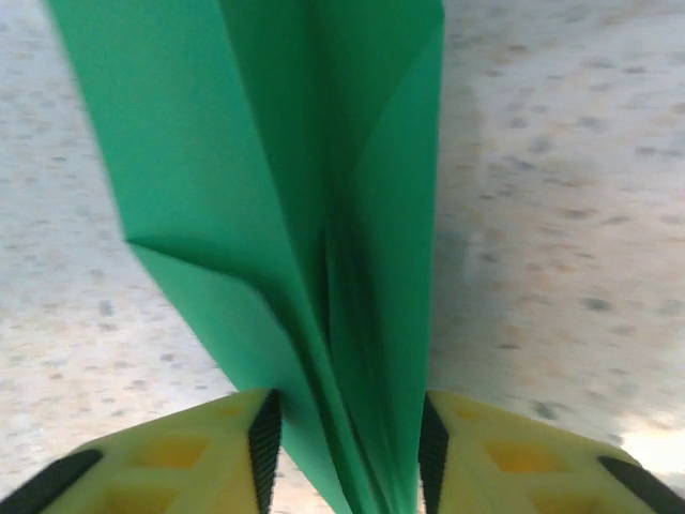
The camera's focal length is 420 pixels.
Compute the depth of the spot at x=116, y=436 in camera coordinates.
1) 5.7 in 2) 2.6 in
2
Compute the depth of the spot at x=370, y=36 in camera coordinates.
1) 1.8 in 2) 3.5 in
2
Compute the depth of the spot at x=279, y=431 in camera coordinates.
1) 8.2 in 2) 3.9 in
2
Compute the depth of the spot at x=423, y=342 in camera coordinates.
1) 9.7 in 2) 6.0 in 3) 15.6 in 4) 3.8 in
4
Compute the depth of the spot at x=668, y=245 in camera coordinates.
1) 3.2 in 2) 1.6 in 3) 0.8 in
1
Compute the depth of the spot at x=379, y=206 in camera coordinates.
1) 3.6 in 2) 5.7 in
1
